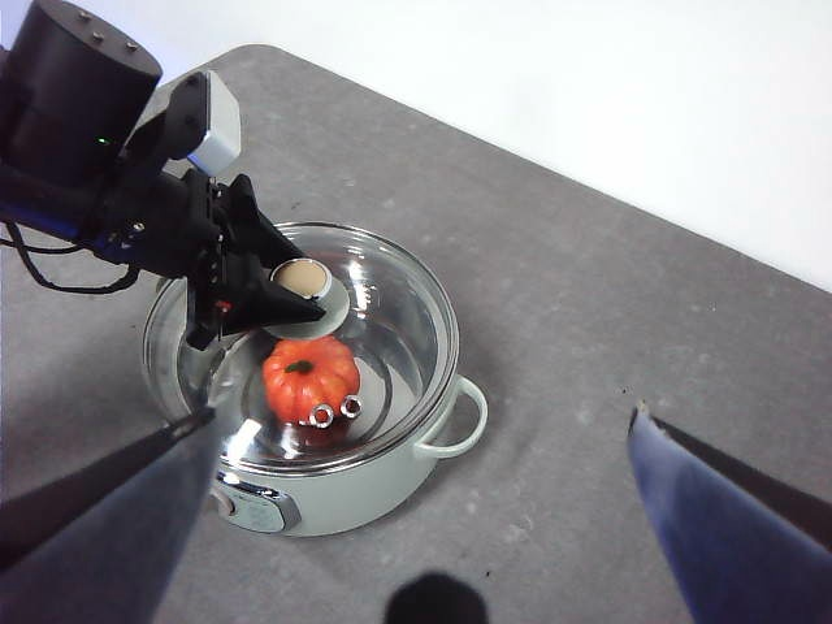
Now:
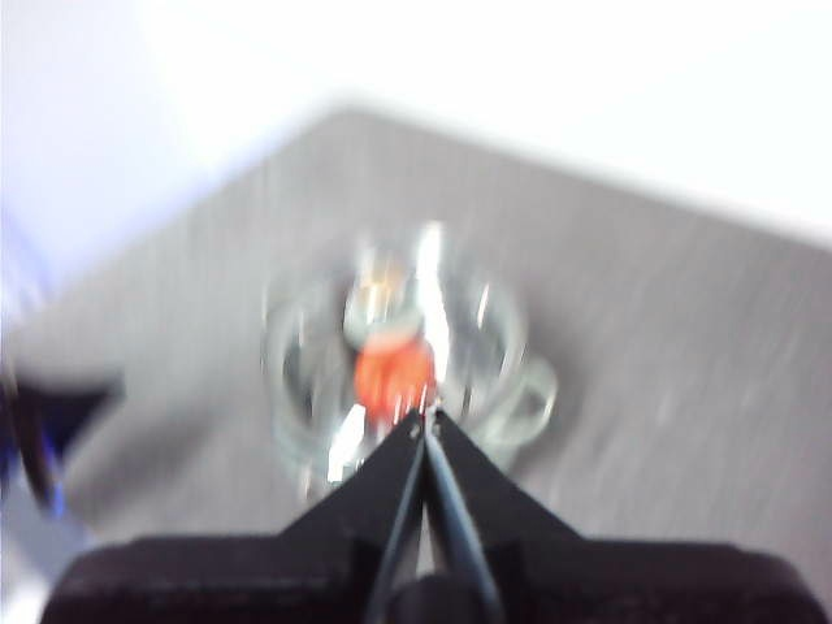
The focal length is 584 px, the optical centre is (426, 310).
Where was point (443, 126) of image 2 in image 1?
[362, 86]
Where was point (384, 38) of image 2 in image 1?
out of view
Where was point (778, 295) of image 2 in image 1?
[695, 294]
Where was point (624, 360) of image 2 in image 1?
[549, 357]
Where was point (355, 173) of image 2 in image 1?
[261, 131]
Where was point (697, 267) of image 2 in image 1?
[620, 260]
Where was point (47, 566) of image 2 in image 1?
out of view
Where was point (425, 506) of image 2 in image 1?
on the gripper
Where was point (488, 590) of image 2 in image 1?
on the gripper
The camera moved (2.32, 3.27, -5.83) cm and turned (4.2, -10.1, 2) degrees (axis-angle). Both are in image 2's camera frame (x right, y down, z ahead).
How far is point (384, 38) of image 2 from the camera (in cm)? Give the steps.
In image 1: out of view, so can't triangulate
Depth ≈ 97.3 cm
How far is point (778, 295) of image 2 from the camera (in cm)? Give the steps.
In image 1: (695, 294)
Lens distortion: small
With the camera's turn undone = (695, 294) rotated by (-4.2, 10.1, -2) degrees = (832, 325)
Disparity in x = 832 - 778 = 54 px
Pixels from centre = 832 - 426 = 406 px
Depth = (focal length · move right - pixels from centre · move ahead) / disparity = (584 · 2.32 - 406 · (-5.83)) / 54 = (1354.88 - (-2366.98)) / 54 = 3721.86 / 54 = 68.9 cm
